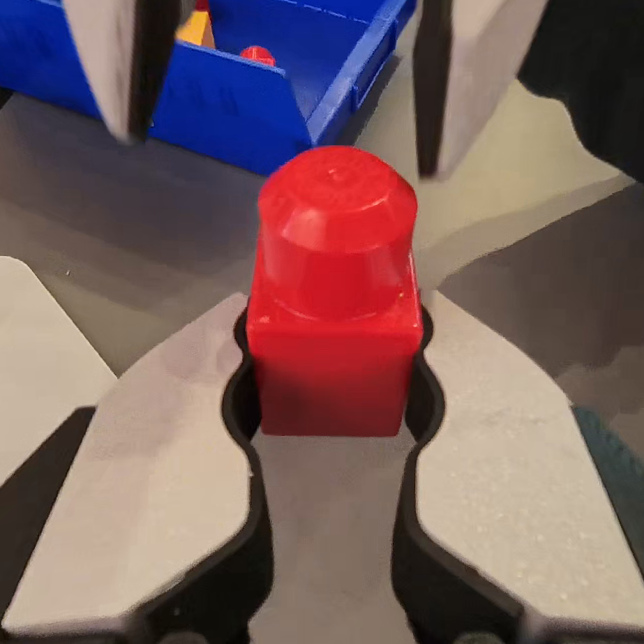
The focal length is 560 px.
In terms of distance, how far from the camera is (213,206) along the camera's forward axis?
39.5 centimetres

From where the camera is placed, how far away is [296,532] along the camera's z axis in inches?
11.34

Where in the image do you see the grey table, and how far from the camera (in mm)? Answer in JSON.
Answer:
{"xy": [100, 197], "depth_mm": 400}

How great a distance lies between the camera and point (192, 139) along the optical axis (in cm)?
40.4

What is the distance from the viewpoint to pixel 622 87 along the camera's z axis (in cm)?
27.6

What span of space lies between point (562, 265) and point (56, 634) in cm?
36.4

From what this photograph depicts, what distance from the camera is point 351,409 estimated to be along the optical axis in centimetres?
11.4

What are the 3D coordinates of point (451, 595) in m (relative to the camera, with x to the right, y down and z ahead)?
(0.016, 0.033, 0.066)

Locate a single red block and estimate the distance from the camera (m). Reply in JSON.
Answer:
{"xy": [332, 313], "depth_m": 0.097}

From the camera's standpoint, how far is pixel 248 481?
7.7 cm

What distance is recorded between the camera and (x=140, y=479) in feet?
0.256

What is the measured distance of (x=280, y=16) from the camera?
0.489 m

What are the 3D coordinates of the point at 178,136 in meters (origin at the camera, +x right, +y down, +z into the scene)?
(-0.101, -0.130, 0.407)
